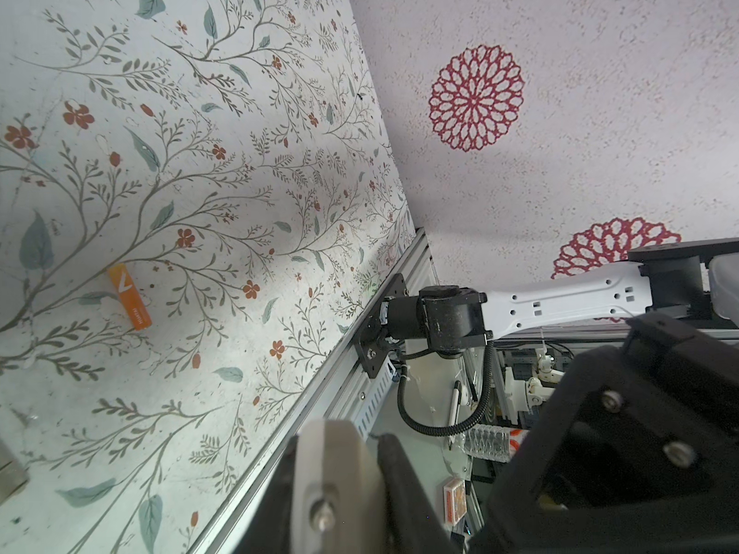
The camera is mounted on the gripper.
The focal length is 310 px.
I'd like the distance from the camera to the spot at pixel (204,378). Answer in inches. approximately 9.3 inches
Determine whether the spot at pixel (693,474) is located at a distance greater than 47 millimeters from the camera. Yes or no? yes
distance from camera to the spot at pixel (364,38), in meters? approximately 0.638 meters
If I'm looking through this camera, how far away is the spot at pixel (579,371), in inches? approximately 5.3 inches
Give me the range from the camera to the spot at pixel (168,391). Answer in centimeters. approximately 21.3 centimeters
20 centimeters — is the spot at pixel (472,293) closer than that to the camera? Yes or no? no
